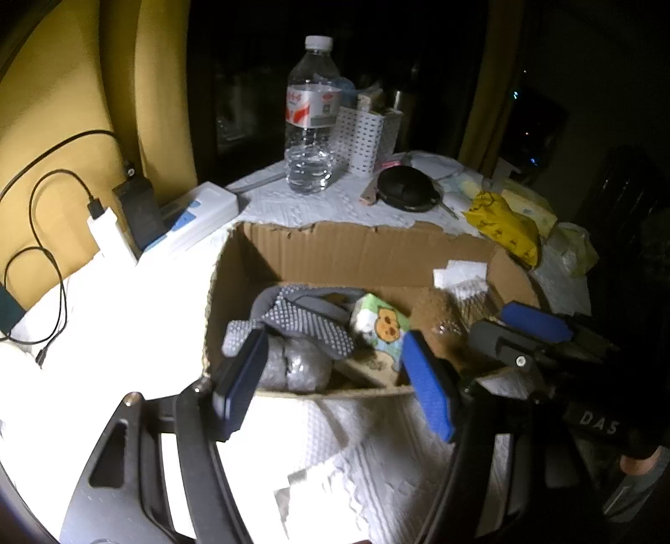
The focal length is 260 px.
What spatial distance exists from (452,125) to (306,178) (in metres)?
0.64

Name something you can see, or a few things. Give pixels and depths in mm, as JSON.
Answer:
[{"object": "grey dotted gloves", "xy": [302, 318], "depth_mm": 171}]

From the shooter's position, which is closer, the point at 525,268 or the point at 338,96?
the point at 338,96

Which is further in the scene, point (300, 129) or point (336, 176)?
point (336, 176)

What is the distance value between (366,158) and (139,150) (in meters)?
0.34

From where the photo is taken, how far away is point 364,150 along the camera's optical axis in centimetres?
38.9

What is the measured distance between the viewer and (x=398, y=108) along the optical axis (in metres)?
0.42

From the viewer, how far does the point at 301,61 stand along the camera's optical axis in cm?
23.5

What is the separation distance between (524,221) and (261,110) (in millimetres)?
529

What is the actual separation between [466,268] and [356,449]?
0.647ft

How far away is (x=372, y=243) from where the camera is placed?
22.2 centimetres

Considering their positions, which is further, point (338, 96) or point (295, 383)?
point (338, 96)

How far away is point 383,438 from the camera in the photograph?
0.532 ft

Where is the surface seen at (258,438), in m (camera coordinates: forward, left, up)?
(0.138, 0.049, -0.111)

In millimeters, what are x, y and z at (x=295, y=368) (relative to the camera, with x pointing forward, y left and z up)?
(152, 24, -62)

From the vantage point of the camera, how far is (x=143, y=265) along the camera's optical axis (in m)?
0.21

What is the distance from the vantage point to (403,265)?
0.796 feet

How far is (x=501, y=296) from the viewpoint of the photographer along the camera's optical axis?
9.02 inches
